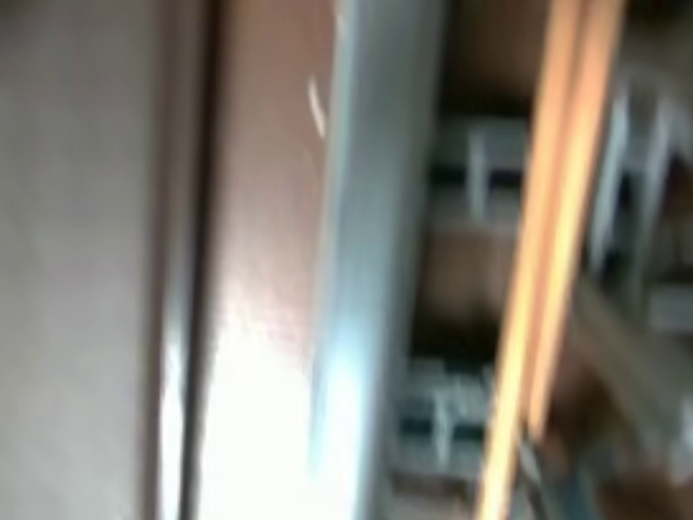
> Next: point (640, 300) or point (425, 16), which is closer to the camera?
A. point (425, 16)
B. point (640, 300)
A. point (425, 16)
> Which is closer to where the photo was taken from, point (686, 13) or point (138, 376)?
A. point (138, 376)
B. point (686, 13)
B. point (686, 13)
> How far does the camera sit from point (597, 110)?
A. 27.7 cm
B. 13.1 cm
C. 9.0 cm
D. 19.1 cm
D. 19.1 cm
